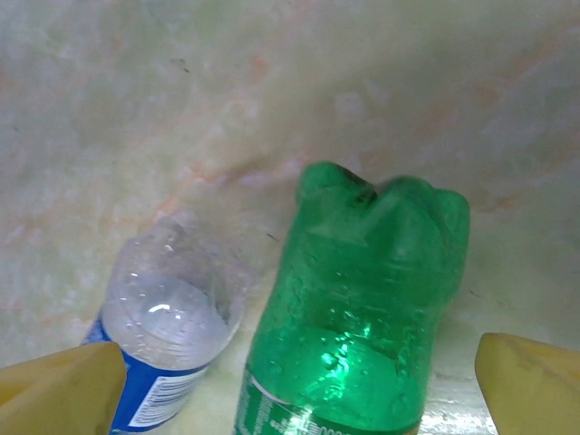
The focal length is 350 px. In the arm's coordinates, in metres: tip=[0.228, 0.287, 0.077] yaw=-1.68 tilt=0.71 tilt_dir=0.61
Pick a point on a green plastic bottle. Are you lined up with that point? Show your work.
Green plastic bottle: pixel (358, 317)
Going straight down, the gripper lands at: (309, 350)
Gap right in the image ~ 0.013 m
Gap up in the image ~ 0.009 m
Image right, in the arm's axes = (cos(yaw), sin(yaw)) = (cos(-1.68), sin(-1.68)) = (-0.109, -0.994)
Image up, in the arm's axes = (-sin(yaw), cos(yaw)) = (0.994, -0.109)
Move = gap right * image right + gap up * image up = 0.013 * (-0.109, -0.994) + 0.009 * (0.994, -0.109) = (0.008, -0.014) m
Goal = tip + move = (0.228, 0.287) + (0.008, -0.014) = (0.236, 0.273) m
Distance to move = sqrt(0.008**2 + (-0.014)**2) = 0.016 m
Lined up (within 0.02 m)? 0.016 < 0.02, so yes
